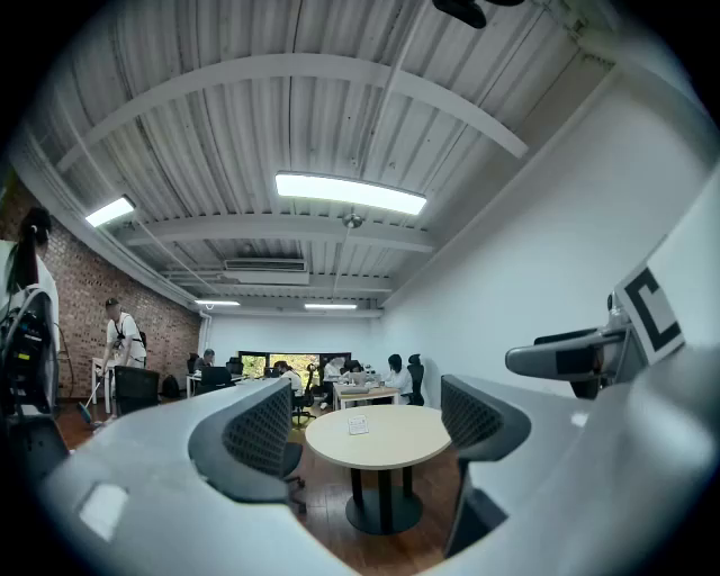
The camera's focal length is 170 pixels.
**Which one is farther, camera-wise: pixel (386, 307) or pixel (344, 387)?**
Pixel (386, 307)

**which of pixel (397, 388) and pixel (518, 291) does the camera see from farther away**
Pixel (397, 388)

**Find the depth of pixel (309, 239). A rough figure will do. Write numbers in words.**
Seven feet

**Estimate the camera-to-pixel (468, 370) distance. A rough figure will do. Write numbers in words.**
Six feet

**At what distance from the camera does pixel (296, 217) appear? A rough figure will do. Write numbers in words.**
Six feet

